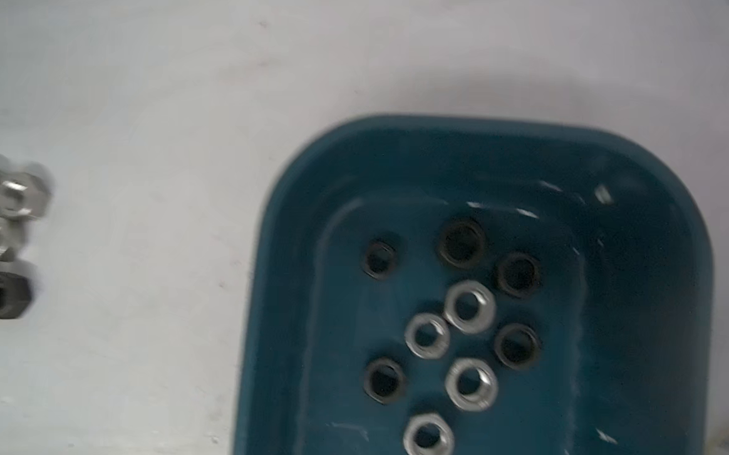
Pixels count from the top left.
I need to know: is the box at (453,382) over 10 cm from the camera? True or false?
true

